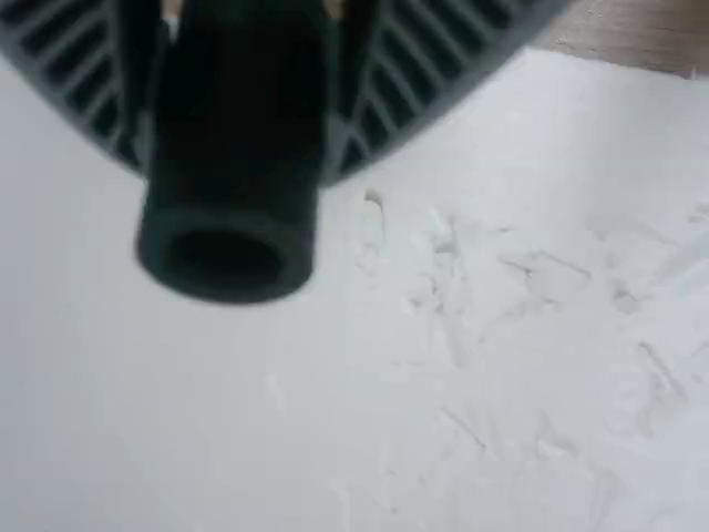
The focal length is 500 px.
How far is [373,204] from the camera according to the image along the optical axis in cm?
21.3

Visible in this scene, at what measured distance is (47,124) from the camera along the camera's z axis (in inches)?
8.34

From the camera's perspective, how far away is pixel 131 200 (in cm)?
21.7

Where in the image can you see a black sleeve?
[234, 212]
